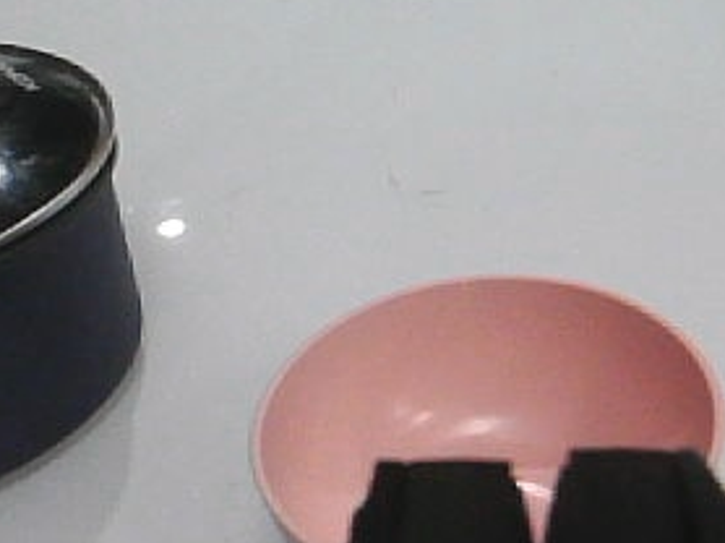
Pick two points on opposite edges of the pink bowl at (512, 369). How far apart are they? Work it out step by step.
True span ≈ 13.5 cm
Opposite edges: (254, 447), (710, 376)
Span in the image = sqrt((710 - 254)^2 + (447 - 376)^2) = 461 px
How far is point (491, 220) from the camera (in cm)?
56.7
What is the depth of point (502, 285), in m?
0.424
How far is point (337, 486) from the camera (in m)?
0.387
